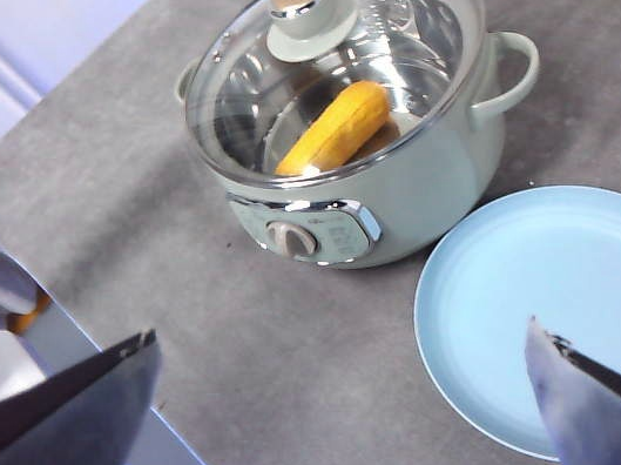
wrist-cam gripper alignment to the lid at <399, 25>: Right by 4.6 centimetres and up by 8.1 centimetres.
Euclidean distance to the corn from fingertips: 33.2 centimetres.
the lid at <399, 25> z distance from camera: 45.9 centimetres.
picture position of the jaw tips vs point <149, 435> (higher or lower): Higher.
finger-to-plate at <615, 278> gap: 31.3 centimetres.
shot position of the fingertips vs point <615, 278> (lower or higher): Lower.
